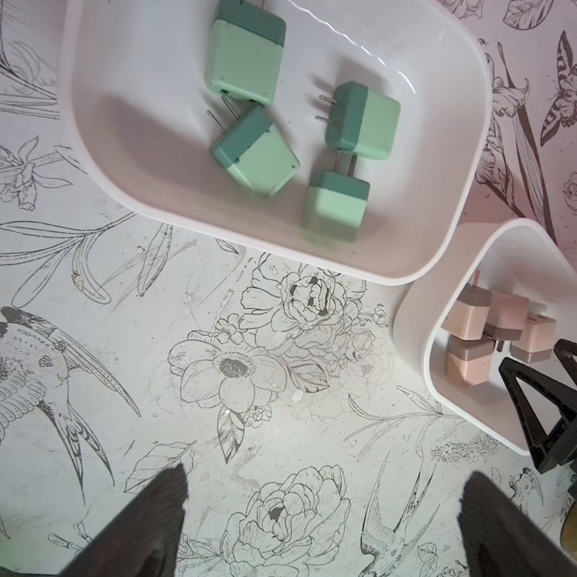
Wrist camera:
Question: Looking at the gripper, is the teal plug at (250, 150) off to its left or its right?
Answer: left

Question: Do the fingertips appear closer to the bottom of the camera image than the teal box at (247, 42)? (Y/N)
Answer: Y.

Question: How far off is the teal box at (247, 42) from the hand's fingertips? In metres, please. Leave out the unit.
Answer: 0.226

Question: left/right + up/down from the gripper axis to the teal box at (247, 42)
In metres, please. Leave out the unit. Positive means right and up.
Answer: (-0.046, 0.111)

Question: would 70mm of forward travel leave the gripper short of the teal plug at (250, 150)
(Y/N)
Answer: Y.

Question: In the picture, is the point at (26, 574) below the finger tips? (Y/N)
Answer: Y.

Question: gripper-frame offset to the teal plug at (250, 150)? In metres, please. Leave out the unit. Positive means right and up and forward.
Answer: (-0.048, 0.055, 0.182)

